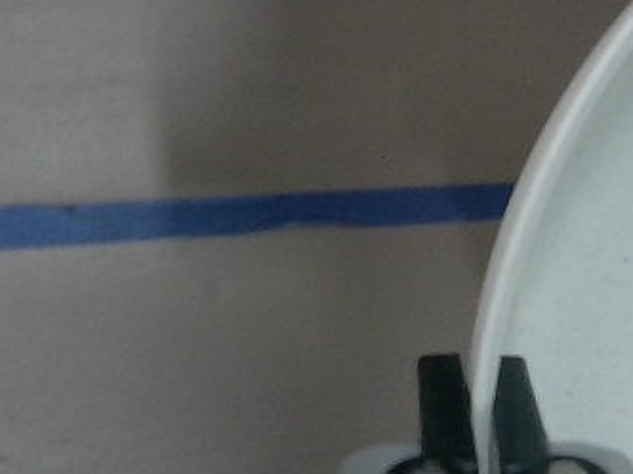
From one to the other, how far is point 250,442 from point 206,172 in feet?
0.246

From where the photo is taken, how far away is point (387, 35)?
215 mm

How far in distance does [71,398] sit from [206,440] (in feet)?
0.118

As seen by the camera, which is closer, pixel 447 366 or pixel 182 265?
pixel 447 366

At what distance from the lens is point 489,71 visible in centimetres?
22.1

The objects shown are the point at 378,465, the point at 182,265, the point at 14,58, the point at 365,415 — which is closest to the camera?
the point at 378,465

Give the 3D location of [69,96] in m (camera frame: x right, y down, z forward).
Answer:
(-0.056, -0.032, 0.209)

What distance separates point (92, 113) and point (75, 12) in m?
0.023

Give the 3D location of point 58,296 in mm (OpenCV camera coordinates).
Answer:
(-62, 14, 223)

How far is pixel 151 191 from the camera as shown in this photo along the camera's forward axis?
21.9 cm

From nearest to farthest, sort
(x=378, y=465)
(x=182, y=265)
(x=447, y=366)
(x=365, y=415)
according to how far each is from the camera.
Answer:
(x=378, y=465) → (x=447, y=366) → (x=182, y=265) → (x=365, y=415)

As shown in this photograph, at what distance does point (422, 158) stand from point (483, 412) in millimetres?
97

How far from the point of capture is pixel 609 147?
152 millimetres

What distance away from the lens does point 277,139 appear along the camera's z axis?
0.219m

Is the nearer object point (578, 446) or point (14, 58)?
point (578, 446)

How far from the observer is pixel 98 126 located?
0.212m

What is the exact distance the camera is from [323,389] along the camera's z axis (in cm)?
24.1

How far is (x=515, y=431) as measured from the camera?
12.8cm

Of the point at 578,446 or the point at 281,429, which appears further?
the point at 281,429

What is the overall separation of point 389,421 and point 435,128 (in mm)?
82

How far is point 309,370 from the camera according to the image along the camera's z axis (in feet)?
0.784

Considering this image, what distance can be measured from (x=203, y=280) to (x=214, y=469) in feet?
0.175

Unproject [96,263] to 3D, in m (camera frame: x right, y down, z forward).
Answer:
(-0.053, 0.006, 0.222)
